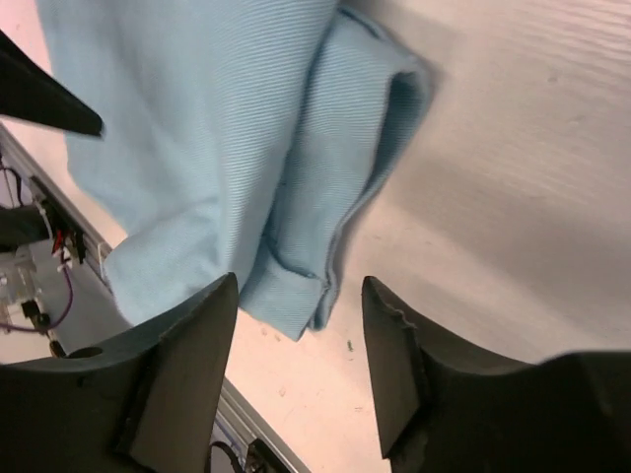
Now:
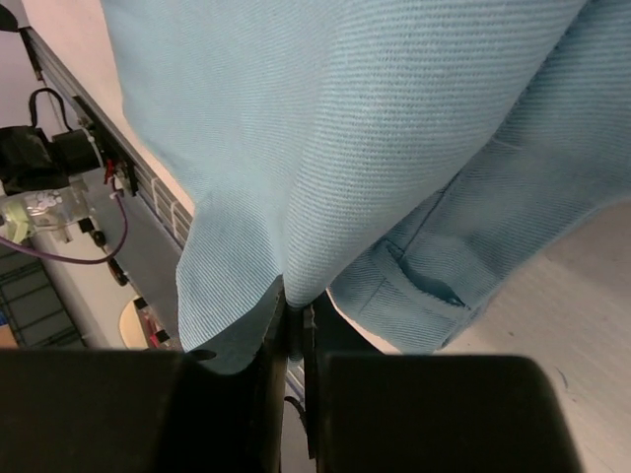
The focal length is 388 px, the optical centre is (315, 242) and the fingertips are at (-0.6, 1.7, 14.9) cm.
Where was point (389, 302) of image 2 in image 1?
[270, 287]
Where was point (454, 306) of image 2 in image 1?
[311, 279]
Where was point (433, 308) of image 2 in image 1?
[299, 286]
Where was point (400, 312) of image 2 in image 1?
[278, 295]
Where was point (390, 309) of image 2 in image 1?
[271, 294]
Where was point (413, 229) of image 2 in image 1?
[278, 221]
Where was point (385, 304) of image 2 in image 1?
[267, 290]
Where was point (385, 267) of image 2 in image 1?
[265, 259]
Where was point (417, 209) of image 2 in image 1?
[276, 201]
